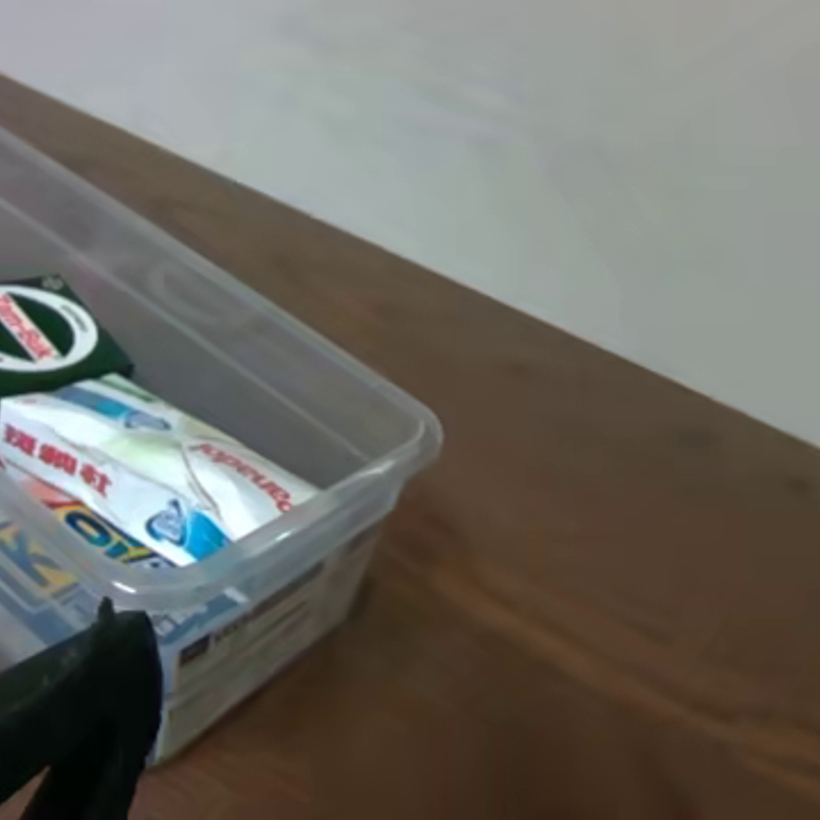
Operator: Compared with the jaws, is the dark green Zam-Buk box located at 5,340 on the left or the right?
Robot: left
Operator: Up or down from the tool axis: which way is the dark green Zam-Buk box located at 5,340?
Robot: down
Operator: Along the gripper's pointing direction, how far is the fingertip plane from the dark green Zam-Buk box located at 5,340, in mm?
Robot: 204 mm
